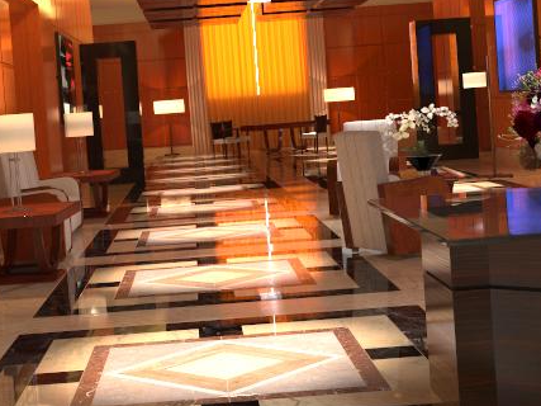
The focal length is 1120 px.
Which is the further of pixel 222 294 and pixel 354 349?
pixel 222 294

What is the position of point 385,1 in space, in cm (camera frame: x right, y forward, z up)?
(321, 3131, 561)

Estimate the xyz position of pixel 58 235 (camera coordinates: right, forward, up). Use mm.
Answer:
(-1697, 8954, -259)

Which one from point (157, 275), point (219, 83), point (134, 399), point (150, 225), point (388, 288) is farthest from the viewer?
point (219, 83)

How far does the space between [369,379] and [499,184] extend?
32.0ft

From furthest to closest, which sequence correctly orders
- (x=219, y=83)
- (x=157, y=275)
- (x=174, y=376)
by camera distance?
(x=219, y=83), (x=157, y=275), (x=174, y=376)

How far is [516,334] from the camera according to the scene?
13.5ft

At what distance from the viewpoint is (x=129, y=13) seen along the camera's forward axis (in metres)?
30.8

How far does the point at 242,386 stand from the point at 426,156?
5.53 meters

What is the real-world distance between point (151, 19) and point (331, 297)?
18.7 metres

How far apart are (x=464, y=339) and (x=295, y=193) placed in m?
10.9

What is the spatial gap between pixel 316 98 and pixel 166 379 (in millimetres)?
26402

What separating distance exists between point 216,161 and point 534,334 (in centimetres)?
2152

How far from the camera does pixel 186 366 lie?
5.37m

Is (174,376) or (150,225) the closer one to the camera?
(174,376)

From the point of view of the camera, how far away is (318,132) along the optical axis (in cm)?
2574

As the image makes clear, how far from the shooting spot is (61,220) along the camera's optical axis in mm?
8231

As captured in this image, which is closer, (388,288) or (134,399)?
(134,399)

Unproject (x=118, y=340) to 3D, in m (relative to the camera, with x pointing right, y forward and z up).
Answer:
(-0.82, 6.06, -0.74)

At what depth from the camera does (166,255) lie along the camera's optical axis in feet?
31.1

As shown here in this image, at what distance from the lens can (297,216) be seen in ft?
39.4

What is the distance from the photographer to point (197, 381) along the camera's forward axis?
5056mm

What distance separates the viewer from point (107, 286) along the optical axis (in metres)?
8.01
